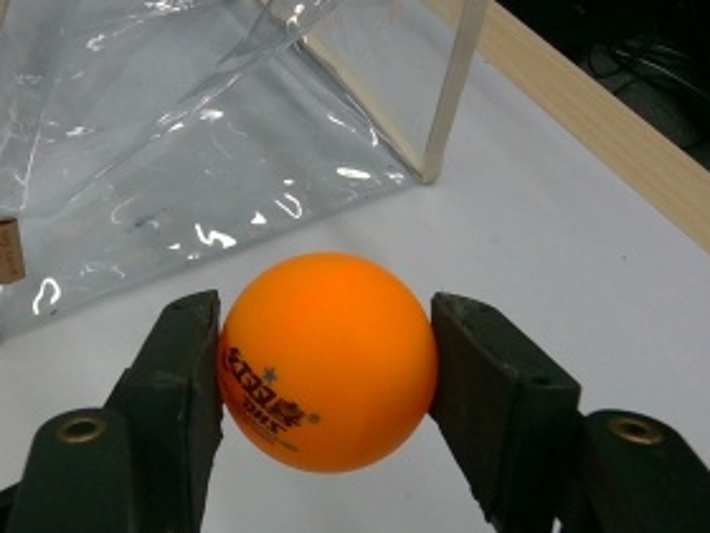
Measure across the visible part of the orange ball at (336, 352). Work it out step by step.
Physical size ~ 3.2 cm
Endpoints: (249, 440), (403, 286)
Size in the image = sqrt((403 - 249)**2 + (440 - 286)**2) = 218 px
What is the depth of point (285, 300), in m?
0.079
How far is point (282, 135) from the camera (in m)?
0.320
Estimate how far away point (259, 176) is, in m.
0.301
